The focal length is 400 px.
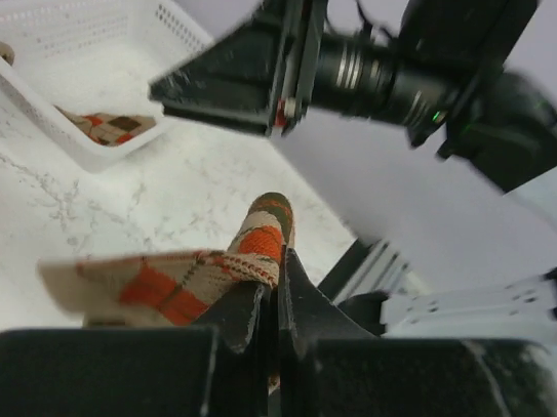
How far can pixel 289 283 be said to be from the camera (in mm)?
107

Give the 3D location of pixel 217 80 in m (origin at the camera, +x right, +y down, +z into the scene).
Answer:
(-0.039, -0.082, 0.255)

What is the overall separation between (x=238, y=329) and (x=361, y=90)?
227 millimetres

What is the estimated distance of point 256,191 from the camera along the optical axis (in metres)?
0.735

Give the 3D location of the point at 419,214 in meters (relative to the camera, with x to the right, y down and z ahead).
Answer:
(0.275, 0.012, 0.784)

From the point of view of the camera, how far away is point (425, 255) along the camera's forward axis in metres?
0.817

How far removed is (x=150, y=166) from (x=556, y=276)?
56.3 cm

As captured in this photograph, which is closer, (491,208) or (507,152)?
(507,152)

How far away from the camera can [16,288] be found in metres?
0.456

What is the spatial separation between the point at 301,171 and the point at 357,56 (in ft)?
2.010

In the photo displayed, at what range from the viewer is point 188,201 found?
643mm

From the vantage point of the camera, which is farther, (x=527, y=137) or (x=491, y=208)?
(x=491, y=208)

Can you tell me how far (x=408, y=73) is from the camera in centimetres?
26.5

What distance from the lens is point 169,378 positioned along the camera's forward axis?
0.032 meters

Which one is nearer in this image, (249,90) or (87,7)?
(249,90)

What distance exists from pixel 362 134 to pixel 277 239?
2.209ft

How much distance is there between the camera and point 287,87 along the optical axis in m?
0.256

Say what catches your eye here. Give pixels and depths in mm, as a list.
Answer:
- white perforated basket (48,25): 634 mm
